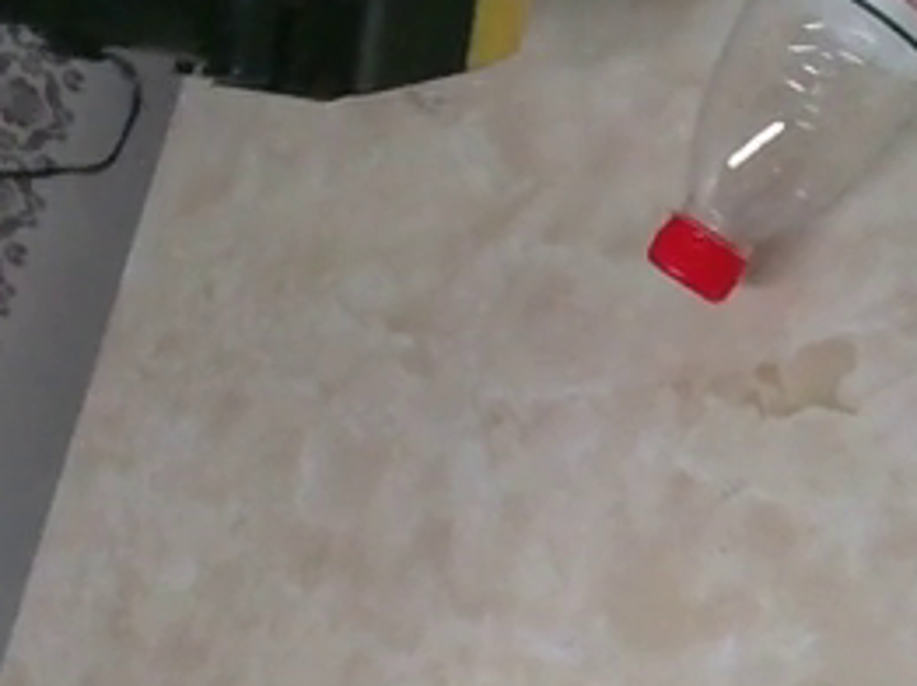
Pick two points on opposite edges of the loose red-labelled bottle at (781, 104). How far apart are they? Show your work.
True size ≈ 6.4 cm
Edges: (718, 61), (874, 167)
Size in the image = √((874 − 718)² + (167 − 61)²) = 189 px
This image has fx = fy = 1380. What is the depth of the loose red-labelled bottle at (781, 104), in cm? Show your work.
Distance from the camera = focal length × true size / size in the image = 1380 × 6.4 / 189 = 46.7 cm
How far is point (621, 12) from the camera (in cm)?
58.2
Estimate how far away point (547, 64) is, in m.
0.608
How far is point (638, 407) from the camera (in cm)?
51.0
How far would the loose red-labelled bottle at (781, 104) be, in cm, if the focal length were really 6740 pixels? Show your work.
Distance from the camera = focal length × true size / size in the image = 6740 × 6.4 / 189 = 228.2 cm
